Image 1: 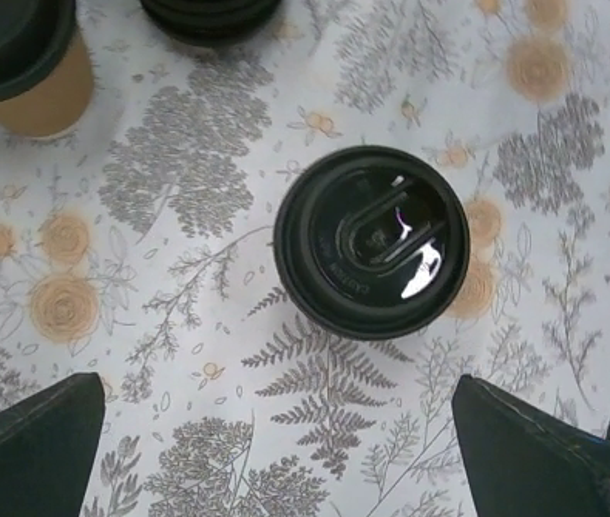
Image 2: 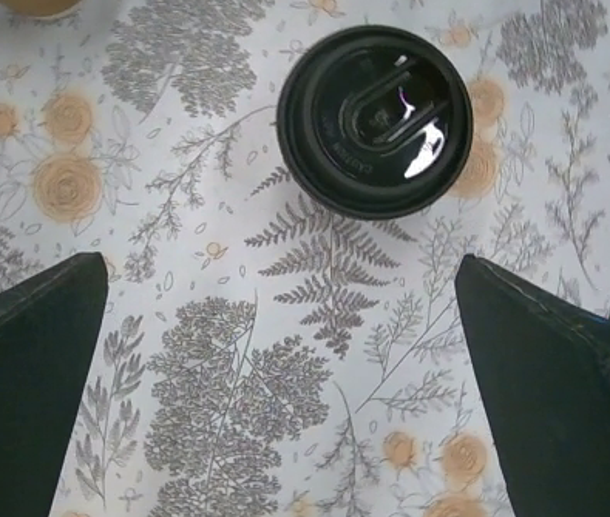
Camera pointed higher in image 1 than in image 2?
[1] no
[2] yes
[2]
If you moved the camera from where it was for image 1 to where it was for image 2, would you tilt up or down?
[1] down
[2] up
[1]
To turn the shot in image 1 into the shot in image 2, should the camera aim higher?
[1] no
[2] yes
[1]
